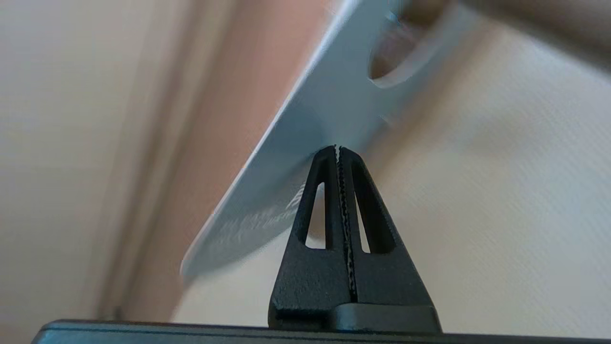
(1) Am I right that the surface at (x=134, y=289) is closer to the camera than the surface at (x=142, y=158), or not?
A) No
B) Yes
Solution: A
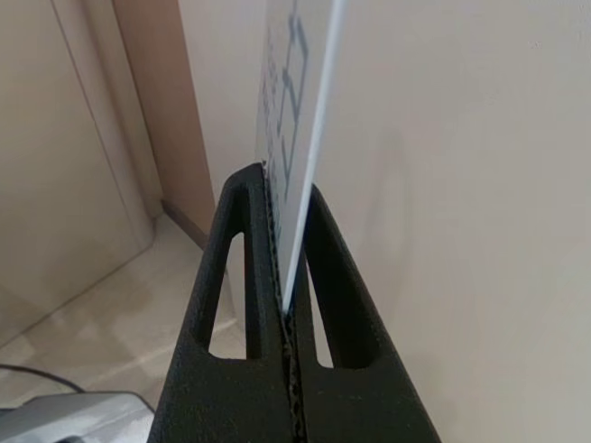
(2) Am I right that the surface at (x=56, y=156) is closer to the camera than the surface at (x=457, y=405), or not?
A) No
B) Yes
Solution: A
